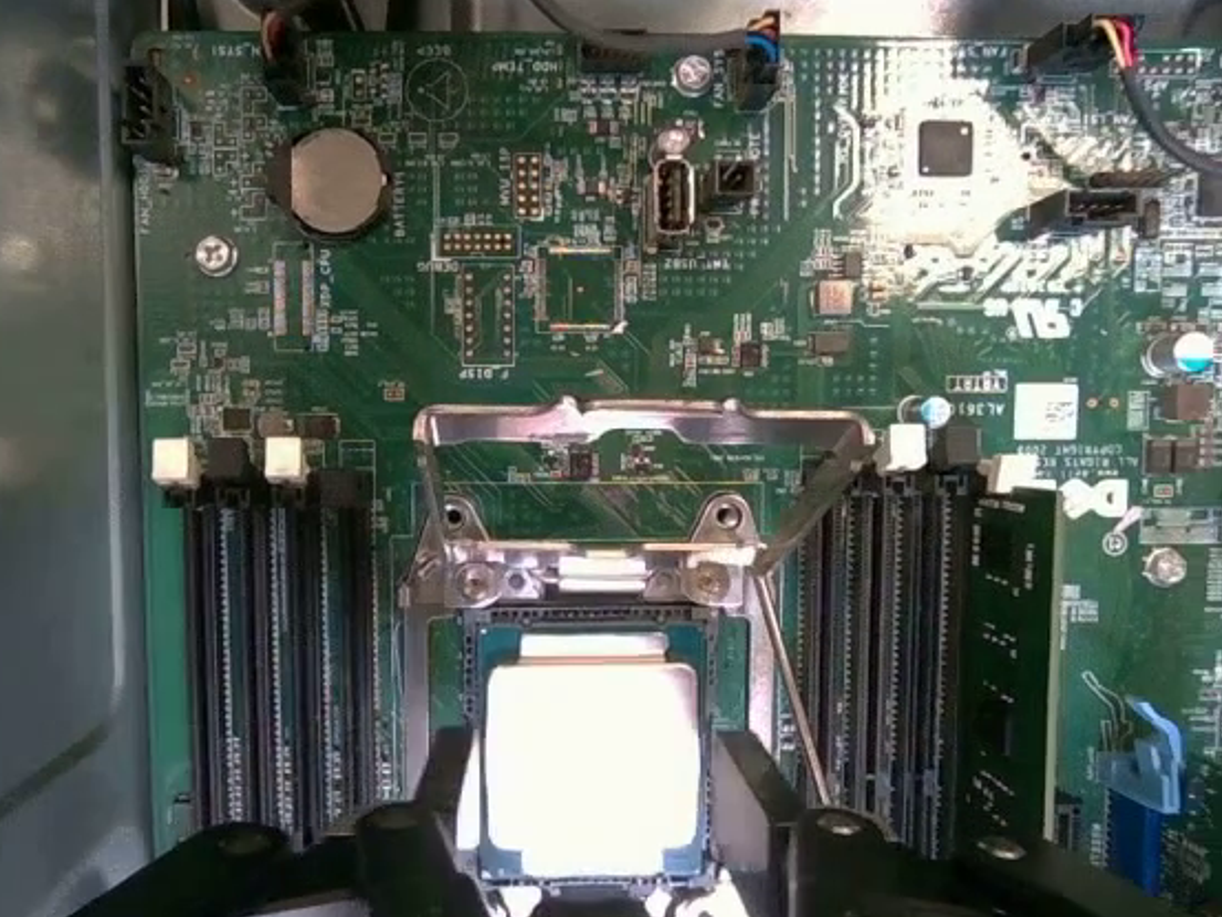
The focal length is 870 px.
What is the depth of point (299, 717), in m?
0.178
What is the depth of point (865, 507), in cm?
17.5
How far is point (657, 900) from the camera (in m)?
0.178
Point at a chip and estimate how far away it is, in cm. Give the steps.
Position in the image: (946, 140)
Edge pixels: (918, 148), (973, 148)
Span in the image = 973 − 918 = 55 px
Physical span ≈ 1.1 cm
Distance = focal length × physical span / span in the image = 870 × 1.1 / 55 = 17.4 cm
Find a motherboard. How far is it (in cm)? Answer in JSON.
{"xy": [524, 294], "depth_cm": 17.6}
